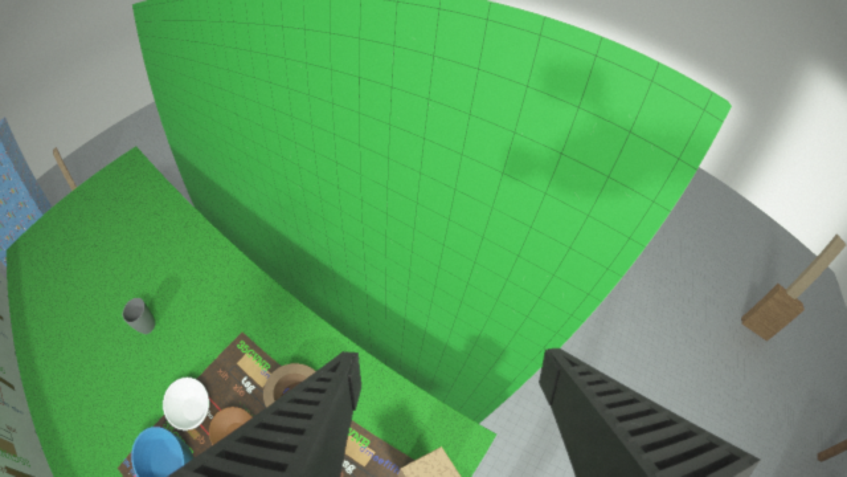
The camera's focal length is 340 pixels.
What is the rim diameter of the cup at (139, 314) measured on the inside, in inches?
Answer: Roughly 2.4 inches.
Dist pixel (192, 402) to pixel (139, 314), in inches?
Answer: Roughly 10.5 inches.
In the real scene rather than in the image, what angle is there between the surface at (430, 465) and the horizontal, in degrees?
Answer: Roughly 0°.
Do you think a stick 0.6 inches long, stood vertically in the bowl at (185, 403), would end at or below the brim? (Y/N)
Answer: Y.
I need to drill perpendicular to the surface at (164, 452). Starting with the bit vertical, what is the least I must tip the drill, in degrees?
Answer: Roughly 0°.
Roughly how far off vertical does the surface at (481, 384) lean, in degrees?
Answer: Roughly 0°.
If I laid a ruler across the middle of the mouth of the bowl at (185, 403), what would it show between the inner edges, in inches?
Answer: Roughly 3.9 inches.
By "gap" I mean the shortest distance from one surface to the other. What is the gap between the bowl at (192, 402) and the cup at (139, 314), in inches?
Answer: Roughly 6.6 inches.
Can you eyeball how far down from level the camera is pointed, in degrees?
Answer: Roughly 47°.
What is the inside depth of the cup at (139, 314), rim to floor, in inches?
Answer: Roughly 2.5 inches.
